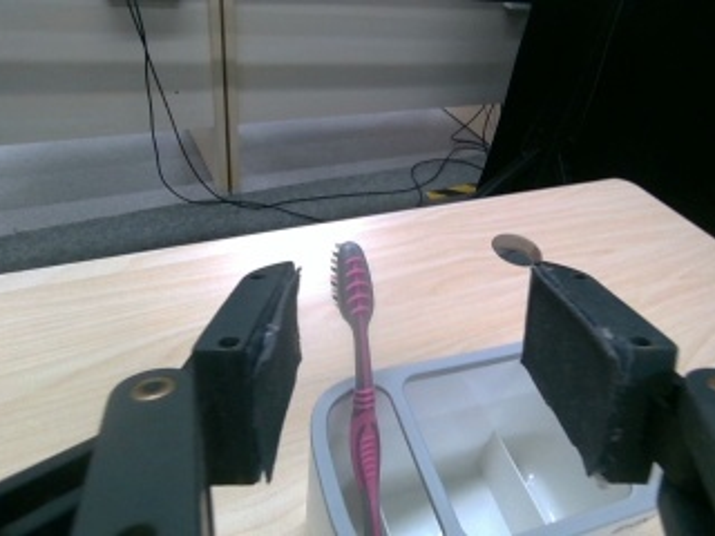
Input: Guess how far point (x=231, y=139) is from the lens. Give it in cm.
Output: Point (x=231, y=139) sits about 146.6 cm away.
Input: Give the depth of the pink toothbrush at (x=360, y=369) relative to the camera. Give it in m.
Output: Around 0.182 m.
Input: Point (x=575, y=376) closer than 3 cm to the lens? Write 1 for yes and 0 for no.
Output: 0
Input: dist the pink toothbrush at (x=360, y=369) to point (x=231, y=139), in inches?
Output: approx 55.4 in
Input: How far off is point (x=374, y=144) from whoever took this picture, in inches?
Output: 76.2 in from the camera.
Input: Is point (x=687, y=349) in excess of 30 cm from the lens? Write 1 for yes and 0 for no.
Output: 1
